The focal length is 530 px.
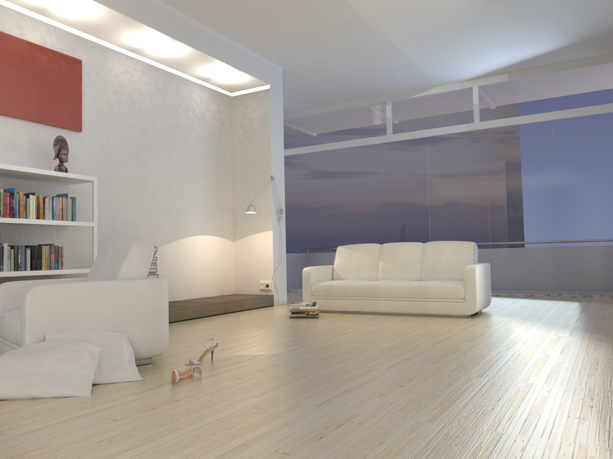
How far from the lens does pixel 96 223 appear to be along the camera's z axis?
536cm

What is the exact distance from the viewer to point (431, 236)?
9.15 meters

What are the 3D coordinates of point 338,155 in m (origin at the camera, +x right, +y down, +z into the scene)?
(0.87, -2.04, 14.50)

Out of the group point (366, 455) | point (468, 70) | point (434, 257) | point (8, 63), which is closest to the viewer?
point (366, 455)

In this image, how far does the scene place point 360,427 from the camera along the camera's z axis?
2.17 m

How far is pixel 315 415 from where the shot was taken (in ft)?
7.74

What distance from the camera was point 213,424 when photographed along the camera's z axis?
2256 mm

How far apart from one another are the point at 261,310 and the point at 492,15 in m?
4.69

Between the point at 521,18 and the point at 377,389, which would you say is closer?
the point at 377,389

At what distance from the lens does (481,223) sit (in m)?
8.74

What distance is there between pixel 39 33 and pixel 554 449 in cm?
576

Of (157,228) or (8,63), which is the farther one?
(157,228)

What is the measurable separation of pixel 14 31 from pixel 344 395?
4818mm

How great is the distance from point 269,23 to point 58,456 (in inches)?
225

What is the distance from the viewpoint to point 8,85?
16.6 ft

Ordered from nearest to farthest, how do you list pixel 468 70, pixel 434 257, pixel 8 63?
pixel 8 63
pixel 434 257
pixel 468 70

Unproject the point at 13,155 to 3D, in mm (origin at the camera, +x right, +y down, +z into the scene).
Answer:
(-2828, -713, 5123)

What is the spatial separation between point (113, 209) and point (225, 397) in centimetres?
403

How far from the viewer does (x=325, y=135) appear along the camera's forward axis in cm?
1447

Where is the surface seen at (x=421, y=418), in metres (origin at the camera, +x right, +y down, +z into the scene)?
(0.49, 0.81, 2.27)

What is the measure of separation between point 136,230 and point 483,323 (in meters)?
4.08

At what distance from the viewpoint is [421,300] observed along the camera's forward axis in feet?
19.5

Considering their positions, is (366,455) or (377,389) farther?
(377,389)
